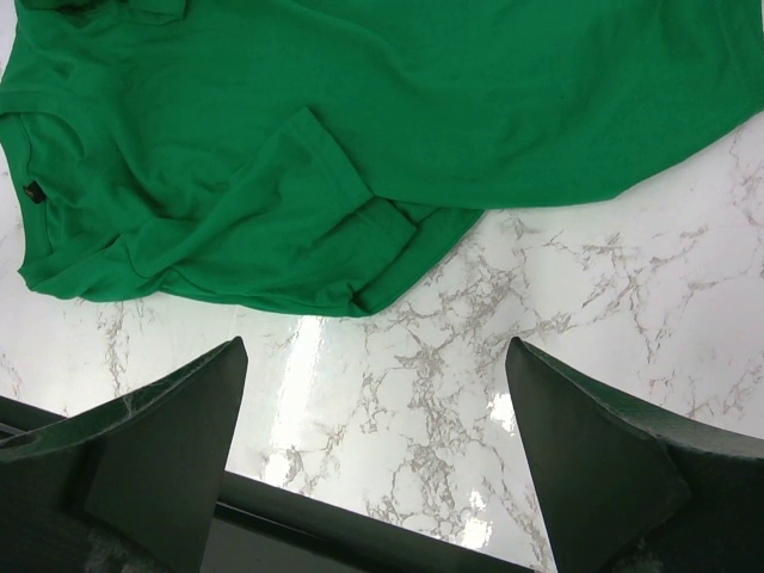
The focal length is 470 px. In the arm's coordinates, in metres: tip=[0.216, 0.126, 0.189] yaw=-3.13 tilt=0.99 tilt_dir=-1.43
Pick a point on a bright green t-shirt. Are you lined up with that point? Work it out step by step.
Bright green t-shirt: pixel (282, 155)
Where the gripper would land if it went straight down: (428, 344)
Gap right in the picture ≈ -0.104 m
Gap up in the picture ≈ 0.140 m
Picture right, in the arm's axes = (cos(yaw), sin(yaw)) = (cos(-3.13), sin(-3.13)) = (-1.000, -0.012)
Picture up, in the arm's axes = (-sin(yaw), cos(yaw)) = (0.012, -1.000)
Move = gap right × picture right + gap up × picture up = -0.104 × (-1.000, -0.012) + 0.140 × (0.012, -1.000) = (0.106, -0.139) m
New position = tip + move = (0.216, 0.126) + (0.106, -0.139) = (0.322, -0.013) m
Distance to move = √(0.106² + (-0.139)²) = 0.175 m
Lined up (within 0.02 m)? 0.175 ≥ 0.02, so no
